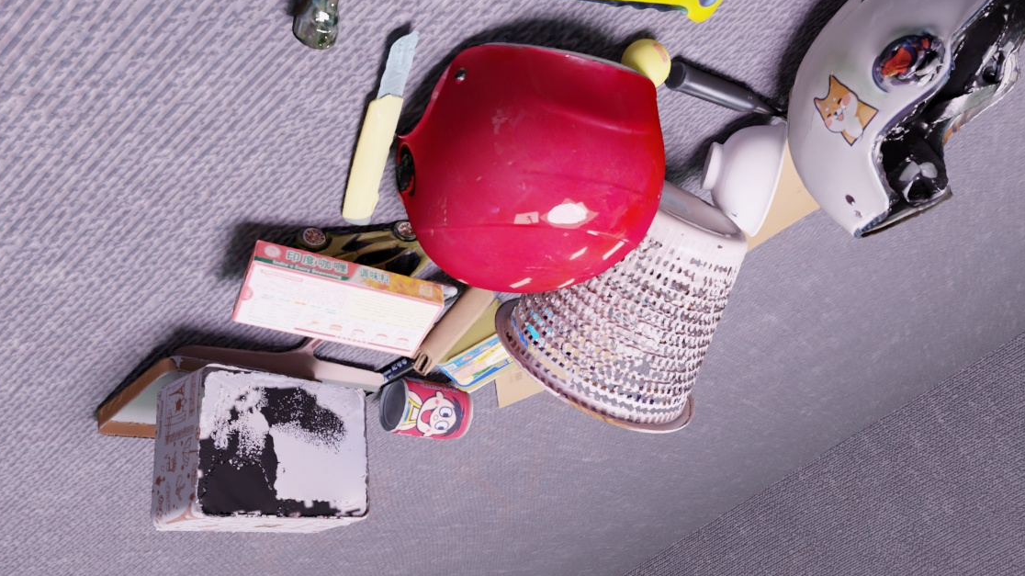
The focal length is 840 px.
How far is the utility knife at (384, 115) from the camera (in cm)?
64.3
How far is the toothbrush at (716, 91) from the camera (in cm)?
80.0
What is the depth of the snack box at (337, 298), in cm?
69.7
